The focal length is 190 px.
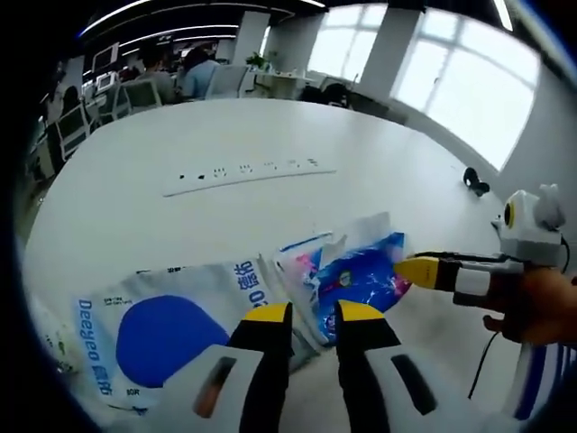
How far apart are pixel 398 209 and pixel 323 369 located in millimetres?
282

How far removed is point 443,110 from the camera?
5.148 ft

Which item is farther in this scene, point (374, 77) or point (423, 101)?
point (374, 77)

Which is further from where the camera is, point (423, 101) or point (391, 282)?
point (423, 101)

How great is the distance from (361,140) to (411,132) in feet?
2.90

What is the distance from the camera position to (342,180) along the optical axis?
327mm

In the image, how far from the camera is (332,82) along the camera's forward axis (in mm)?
2098

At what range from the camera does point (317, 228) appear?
0.766 feet

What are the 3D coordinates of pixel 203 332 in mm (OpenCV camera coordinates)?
(-79, 83, 111)

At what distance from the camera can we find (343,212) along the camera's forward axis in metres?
0.27

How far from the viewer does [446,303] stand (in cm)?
19.4

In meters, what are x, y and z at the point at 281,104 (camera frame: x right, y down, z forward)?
(-0.102, -0.470, 0.649)

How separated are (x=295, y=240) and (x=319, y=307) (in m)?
0.09

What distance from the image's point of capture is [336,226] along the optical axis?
244 millimetres

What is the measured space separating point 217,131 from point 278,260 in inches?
14.23

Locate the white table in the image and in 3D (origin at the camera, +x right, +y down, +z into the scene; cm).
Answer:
(207, 135), at (-21.7, -19.0, 34.5)

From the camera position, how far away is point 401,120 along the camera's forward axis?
6.547 feet

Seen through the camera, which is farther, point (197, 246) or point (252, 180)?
point (252, 180)
